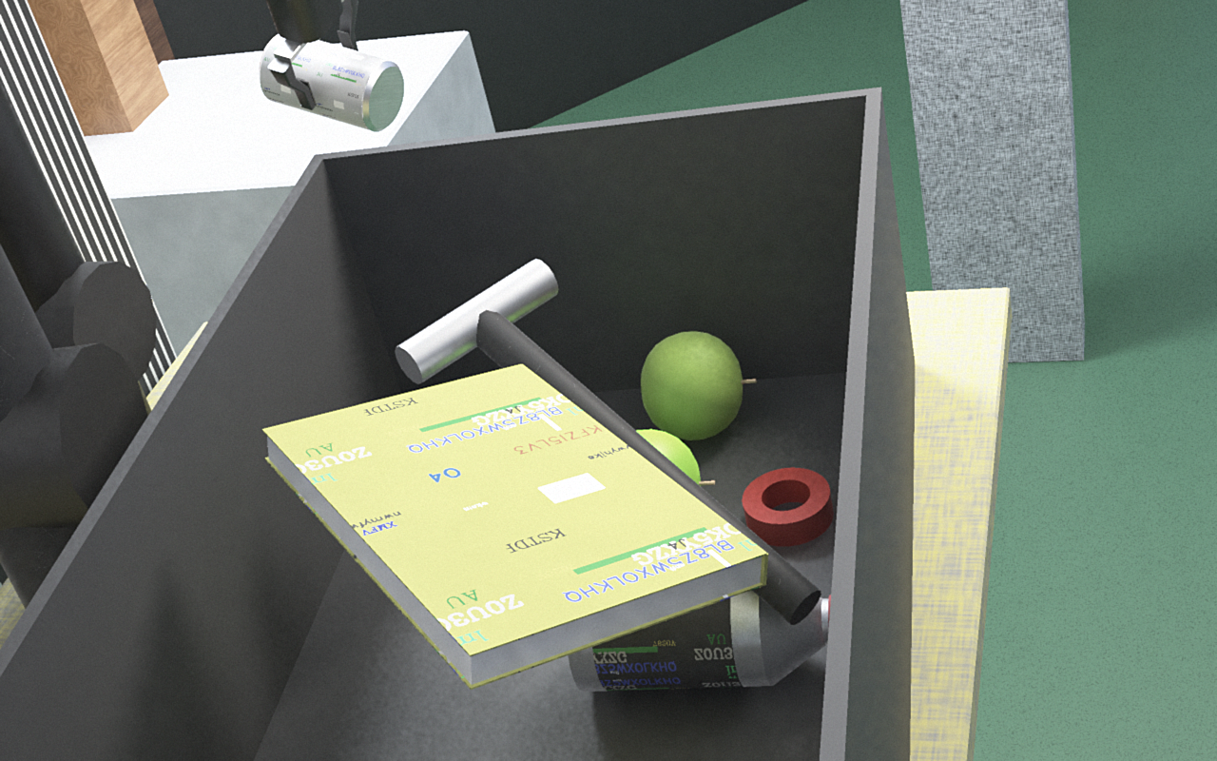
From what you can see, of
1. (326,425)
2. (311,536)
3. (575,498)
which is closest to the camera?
(575,498)

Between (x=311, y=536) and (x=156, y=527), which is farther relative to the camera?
(x=311, y=536)

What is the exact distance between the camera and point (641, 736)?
947 mm

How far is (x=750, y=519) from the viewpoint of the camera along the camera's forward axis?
106.3 cm

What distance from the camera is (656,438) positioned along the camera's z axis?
1059mm

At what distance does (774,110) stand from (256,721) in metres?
0.509

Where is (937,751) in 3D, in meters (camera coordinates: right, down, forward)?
(0.179, 0.201, 0.898)

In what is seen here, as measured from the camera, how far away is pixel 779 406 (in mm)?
1184

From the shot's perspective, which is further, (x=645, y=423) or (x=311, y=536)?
(x=645, y=423)

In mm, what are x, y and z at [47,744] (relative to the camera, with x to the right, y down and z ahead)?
(-269, 174, 793)

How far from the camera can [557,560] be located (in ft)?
2.641

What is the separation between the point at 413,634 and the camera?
1061 millimetres

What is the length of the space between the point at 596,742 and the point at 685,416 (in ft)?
0.862

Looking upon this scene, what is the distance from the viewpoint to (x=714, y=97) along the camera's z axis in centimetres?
363.4

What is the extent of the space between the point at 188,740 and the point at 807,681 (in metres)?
0.352

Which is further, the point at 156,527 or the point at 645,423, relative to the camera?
the point at 645,423

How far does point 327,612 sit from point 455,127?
1.194 m

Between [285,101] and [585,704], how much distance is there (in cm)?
76.1

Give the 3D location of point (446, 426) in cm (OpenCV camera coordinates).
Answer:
(-9.1, 2.6, 92.5)

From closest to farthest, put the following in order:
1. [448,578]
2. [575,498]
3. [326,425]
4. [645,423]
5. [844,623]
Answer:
[844,623] → [448,578] → [575,498] → [326,425] → [645,423]

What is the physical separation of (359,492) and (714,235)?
390 millimetres

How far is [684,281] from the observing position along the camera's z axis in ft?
3.862

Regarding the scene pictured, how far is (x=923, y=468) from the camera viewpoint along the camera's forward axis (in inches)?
43.23
